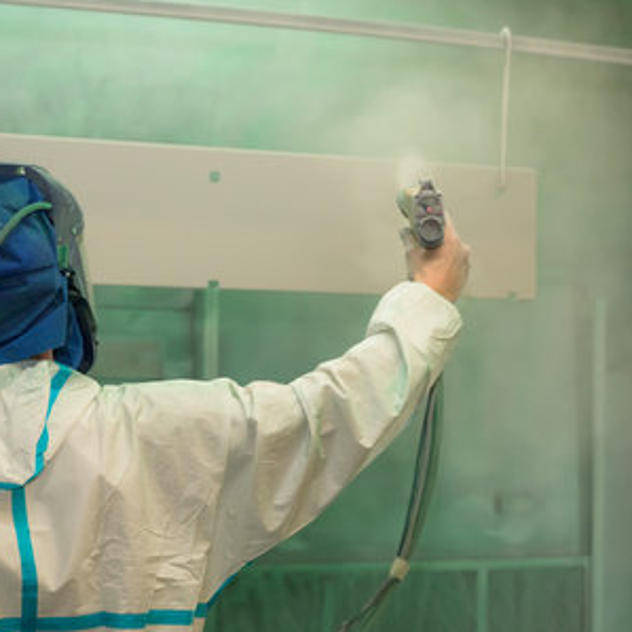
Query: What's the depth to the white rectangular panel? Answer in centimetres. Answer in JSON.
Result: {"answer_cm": 326}
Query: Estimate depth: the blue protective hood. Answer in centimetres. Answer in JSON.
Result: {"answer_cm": 260}
